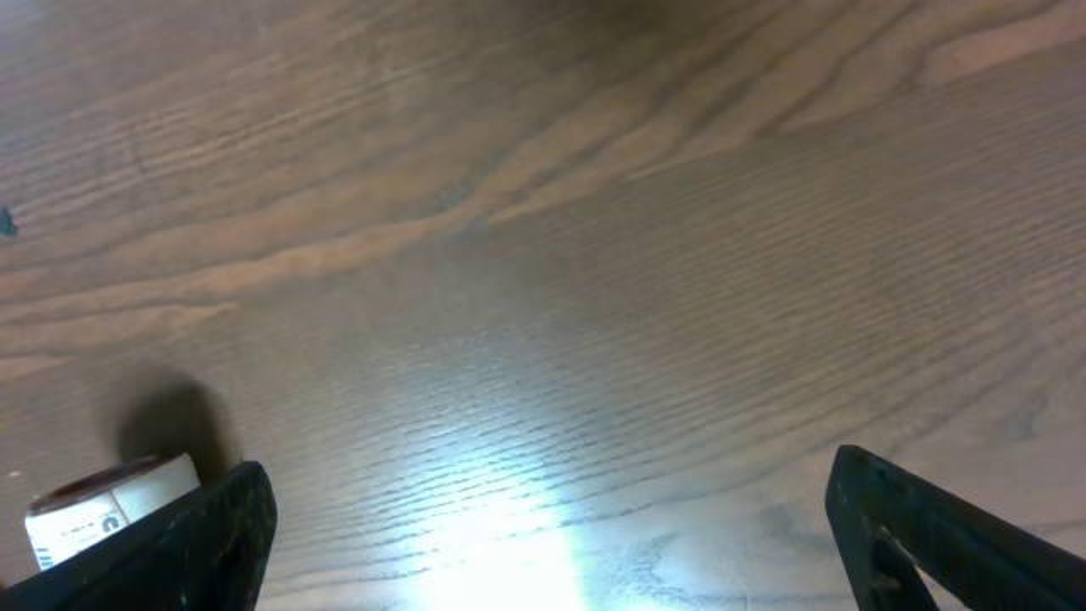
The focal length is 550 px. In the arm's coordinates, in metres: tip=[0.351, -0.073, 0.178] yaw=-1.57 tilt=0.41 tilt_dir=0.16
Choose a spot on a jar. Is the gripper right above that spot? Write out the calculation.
Jar: at (102, 508)
Spot straight below the gripper: (564, 364)
Offset right in the image ≈ -0.198 m
Offset up in the image ≈ -0.058 m
Image right, in the arm's axes = (cos(yaw), sin(yaw)) = (cos(-1.57), sin(-1.57)) = (0.001, -1.000)
Image up, in the arm's axes = (-sin(yaw), cos(yaw)) = (1.000, 0.001)
Move = offset right × image right + offset up × image up = -0.198 × (0.001, -1.000) + (-0.058) × (1.000, 0.001) = (-0.058, 0.198) m
New position = tip + move = (0.351, -0.073) + (-0.058, 0.198) = (0.293, 0.125) m
Length of the move = √((-0.058)² + 0.198²) = 0.206 m
Lined up (within 0.02 m)? 0.206 ≥ 0.02, so no
